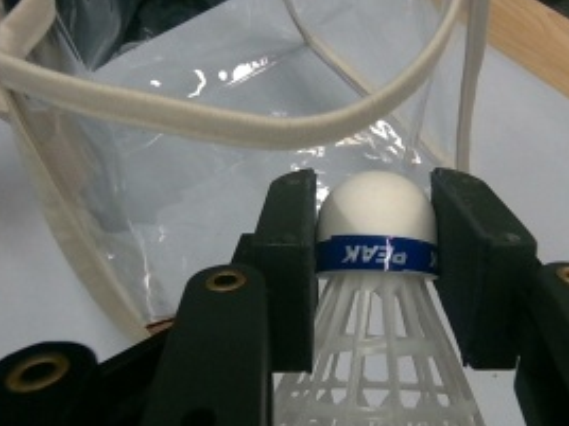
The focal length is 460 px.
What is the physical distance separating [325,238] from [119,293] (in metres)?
0.156

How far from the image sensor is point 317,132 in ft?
0.373

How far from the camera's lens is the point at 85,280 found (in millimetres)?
209

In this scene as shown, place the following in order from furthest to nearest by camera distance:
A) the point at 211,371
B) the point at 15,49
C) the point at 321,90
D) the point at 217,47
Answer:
the point at 217,47
the point at 321,90
the point at 15,49
the point at 211,371

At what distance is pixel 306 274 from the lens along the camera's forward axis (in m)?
0.079

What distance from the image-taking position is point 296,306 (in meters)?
0.080

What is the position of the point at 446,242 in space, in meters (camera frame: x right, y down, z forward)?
(0.034, 0.006, 0.094)

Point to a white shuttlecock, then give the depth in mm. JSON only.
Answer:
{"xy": [374, 282], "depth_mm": 93}

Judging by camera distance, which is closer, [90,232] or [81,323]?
[90,232]

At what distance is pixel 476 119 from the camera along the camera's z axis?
13.68 inches

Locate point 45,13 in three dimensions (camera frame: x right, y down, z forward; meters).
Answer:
(-0.077, -0.065, 0.161)

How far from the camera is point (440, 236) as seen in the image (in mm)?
98

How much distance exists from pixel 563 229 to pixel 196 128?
0.274 m

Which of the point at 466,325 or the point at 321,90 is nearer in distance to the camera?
the point at 466,325

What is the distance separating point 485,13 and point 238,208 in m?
0.209

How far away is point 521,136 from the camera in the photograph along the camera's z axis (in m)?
0.333

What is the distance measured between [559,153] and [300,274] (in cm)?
31.8

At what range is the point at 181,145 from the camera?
1.282 feet
